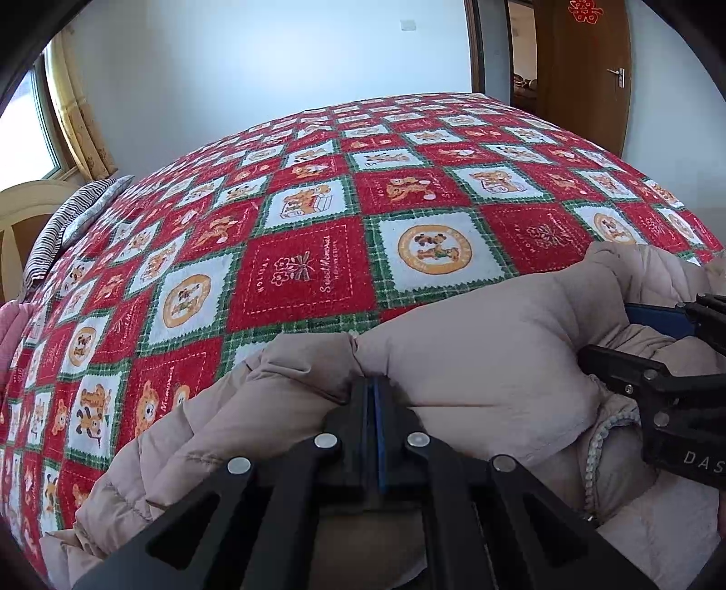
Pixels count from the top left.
ok so the point at (501,95) and the point at (578,170), which one is further away from the camera in this shot

point at (501,95)

ok so the point at (533,421) and the point at (204,213), which one is further away from the camera in this shot

point at (204,213)

ok so the point at (579,243) and the point at (560,206), which one is further away from the camera in this shot

point at (560,206)

